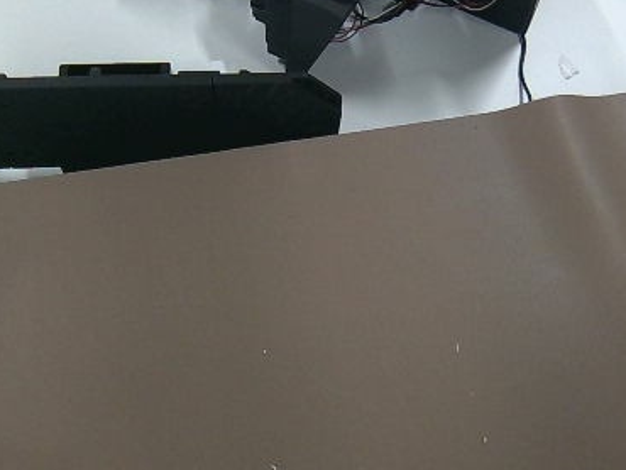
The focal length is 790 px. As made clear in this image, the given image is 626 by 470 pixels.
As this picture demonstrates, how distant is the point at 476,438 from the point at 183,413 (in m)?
0.212

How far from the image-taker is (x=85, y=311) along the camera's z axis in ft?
1.929

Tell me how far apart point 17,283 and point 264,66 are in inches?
13.70

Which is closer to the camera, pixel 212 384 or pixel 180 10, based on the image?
pixel 212 384

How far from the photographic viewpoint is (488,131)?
68.1cm

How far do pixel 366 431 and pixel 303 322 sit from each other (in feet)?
0.312

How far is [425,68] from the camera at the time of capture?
2.736ft

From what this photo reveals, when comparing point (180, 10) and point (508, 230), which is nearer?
point (508, 230)

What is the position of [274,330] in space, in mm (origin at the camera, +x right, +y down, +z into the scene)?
(-29, 72, 591)

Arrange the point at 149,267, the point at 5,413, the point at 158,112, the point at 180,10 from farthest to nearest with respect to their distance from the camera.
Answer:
the point at 180,10
the point at 158,112
the point at 149,267
the point at 5,413

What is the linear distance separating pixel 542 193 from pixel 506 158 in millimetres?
43

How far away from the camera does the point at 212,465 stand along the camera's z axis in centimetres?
54.4

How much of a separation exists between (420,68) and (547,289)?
31.5cm

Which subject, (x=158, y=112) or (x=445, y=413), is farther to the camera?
(x=158, y=112)

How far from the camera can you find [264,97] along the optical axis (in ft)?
2.111

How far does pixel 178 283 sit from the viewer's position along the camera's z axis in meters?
0.603

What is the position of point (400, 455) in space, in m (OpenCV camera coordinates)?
(0.062, 0.158, 0.556)

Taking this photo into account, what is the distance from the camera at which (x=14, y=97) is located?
0.619 meters

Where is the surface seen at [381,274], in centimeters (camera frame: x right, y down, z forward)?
(5.4, 3.1, 61.6)

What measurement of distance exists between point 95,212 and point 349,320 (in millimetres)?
215

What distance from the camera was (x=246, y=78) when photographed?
63.0 centimetres

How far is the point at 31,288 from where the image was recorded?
59.3 centimetres

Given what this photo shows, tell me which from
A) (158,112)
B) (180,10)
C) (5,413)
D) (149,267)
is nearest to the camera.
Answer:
(5,413)
